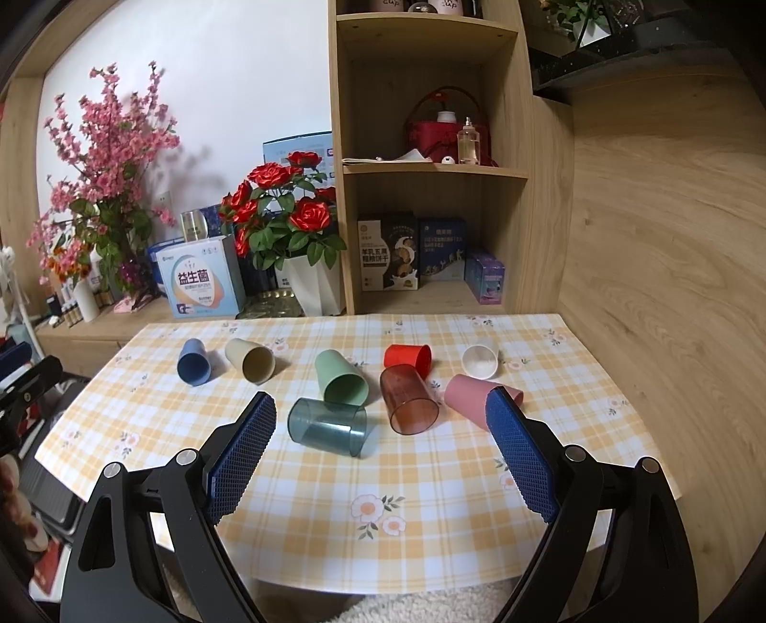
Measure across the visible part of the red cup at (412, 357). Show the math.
True size ≈ 8.1 cm
Opposite edges: (386, 350), (431, 363)
Size in the image = √((431 - 386)² + (363 - 350)²) = 47 px
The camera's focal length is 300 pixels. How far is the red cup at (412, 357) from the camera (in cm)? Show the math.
Depth = focal length · true size / size in the image = 300 · 8.1 / 47 = 51.7 cm
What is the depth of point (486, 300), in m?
0.79
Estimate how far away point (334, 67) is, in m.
0.44
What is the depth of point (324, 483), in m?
0.33
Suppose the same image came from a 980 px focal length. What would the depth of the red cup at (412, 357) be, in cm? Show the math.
Depth = focal length · true size / size in the image = 980 · 8.1 / 47 = 168.9 cm
